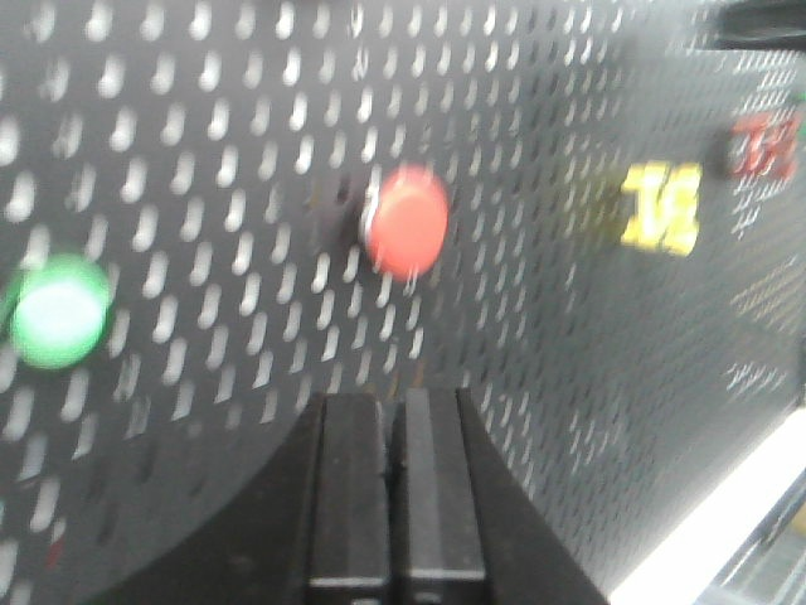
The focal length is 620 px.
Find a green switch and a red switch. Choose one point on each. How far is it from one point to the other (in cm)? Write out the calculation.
Green switch: pixel (57, 324), depth ≈ 18.0 cm
Red switch: pixel (404, 219), depth ≈ 24.0 cm
Gap in the image plane ≈ 10.8 cm
Depth gap = 24.0 - 18.0 = 6.0 cm
Distance = sqrt(gap in the image plane^2 + depth gap^2) = sqrt(10.8^2 + 6.0^2) = 12.4 cm
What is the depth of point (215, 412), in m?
0.227
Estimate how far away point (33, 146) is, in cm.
17.9
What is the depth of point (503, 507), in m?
0.080
